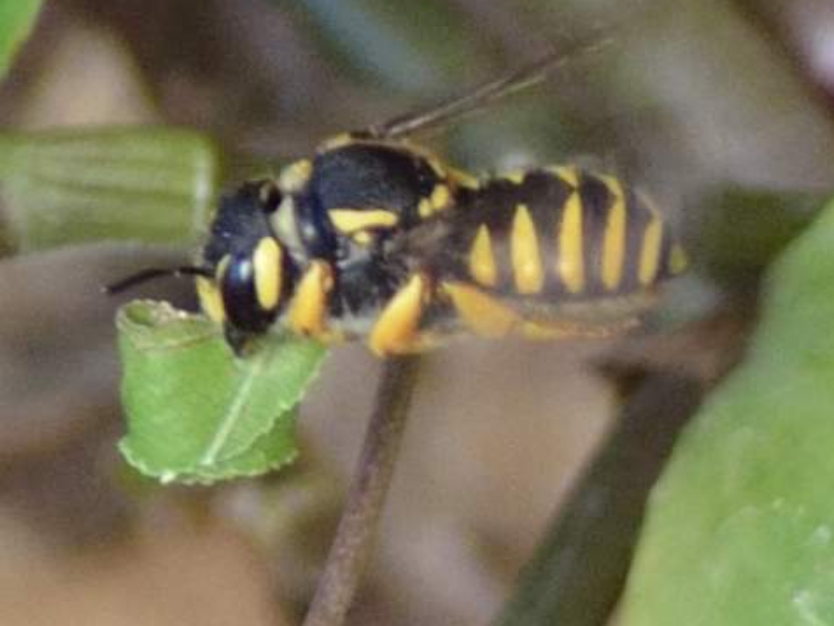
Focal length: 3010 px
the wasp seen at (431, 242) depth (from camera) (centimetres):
7.9
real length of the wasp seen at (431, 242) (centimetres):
1.4
